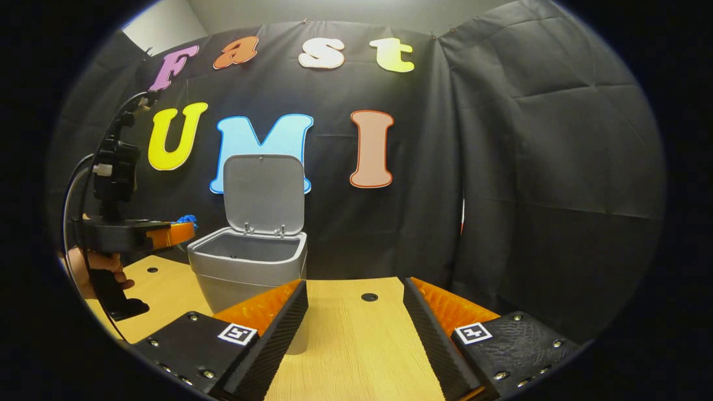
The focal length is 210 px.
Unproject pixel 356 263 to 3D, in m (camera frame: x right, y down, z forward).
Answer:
(0.001, 0.271, 0.754)

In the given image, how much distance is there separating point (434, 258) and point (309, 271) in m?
0.477

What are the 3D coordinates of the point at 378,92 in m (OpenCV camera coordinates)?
(0.083, -0.464, 0.691)

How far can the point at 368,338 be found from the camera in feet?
1.303

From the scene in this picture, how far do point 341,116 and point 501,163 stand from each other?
22.33 inches

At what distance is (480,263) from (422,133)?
58.1 cm

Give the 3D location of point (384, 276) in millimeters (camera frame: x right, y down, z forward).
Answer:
(114, 347, 788)

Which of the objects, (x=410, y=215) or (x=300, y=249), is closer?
(x=300, y=249)

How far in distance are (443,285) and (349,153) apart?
0.698 metres

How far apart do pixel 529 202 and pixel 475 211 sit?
7.98 inches

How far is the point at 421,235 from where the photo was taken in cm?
76.7

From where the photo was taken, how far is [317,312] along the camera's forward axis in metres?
0.505

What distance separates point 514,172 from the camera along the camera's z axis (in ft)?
1.635

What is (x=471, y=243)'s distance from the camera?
25.26 inches

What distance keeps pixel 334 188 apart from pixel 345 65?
0.560m

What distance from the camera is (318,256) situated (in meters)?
0.716

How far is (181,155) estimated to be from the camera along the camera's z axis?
0.552 m

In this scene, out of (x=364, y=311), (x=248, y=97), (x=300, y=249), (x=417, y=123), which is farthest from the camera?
(x=417, y=123)

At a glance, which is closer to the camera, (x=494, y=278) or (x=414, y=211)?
(x=494, y=278)

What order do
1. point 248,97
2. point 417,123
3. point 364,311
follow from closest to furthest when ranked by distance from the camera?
point 364,311, point 248,97, point 417,123

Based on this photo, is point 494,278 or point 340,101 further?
point 340,101

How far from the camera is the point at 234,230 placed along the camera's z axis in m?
0.434

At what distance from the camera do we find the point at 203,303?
1.359 feet
